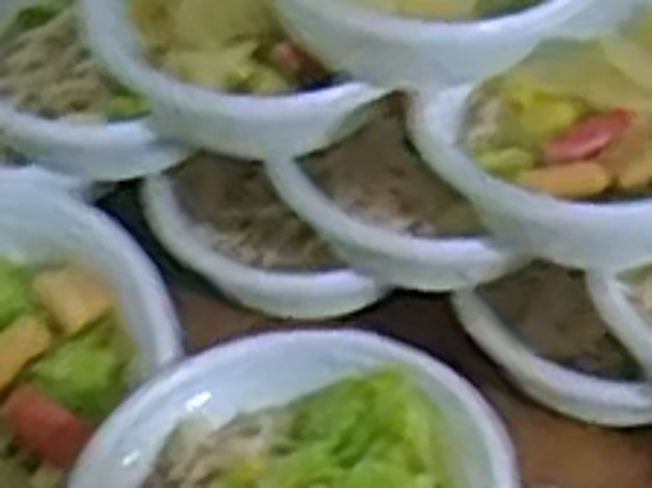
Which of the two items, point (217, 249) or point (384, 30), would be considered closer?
point (384, 30)

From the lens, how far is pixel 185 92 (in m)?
0.799

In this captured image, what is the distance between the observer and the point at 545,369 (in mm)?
854

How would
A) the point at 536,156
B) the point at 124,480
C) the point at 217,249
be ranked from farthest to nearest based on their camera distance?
the point at 217,249 → the point at 536,156 → the point at 124,480

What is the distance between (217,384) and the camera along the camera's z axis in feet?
2.412

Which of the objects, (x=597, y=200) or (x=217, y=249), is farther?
(x=217, y=249)

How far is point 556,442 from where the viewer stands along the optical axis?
891 mm

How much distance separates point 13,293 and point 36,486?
0.278 ft

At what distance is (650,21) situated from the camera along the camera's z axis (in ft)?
2.675

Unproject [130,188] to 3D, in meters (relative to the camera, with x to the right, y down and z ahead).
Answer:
(-0.104, -0.030, 0.920)

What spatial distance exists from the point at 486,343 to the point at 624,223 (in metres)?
0.137

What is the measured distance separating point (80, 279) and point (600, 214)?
22.9 cm

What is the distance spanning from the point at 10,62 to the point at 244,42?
15.3 cm

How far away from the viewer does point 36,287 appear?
0.763 metres

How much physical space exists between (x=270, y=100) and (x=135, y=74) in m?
0.065

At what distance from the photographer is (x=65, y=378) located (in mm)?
735

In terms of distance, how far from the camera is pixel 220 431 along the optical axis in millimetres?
731

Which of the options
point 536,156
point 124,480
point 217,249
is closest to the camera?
point 124,480

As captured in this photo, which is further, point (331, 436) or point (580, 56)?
point (580, 56)

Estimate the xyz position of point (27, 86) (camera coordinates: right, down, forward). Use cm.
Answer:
(-15.4, -8.2, 89.8)

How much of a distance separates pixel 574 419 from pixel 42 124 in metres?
0.307

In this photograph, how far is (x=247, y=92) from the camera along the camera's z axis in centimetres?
81.5

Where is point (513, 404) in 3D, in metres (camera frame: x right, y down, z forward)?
(0.097, 0.083, 0.901)
